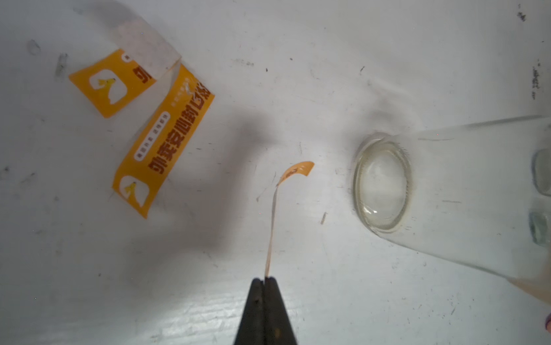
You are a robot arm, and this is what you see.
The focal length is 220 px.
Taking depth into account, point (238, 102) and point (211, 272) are 0.088 meters apart.
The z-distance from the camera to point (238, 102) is 0.125 meters.
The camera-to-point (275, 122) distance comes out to 0.137 meters.
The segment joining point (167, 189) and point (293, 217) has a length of 0.076 meters.
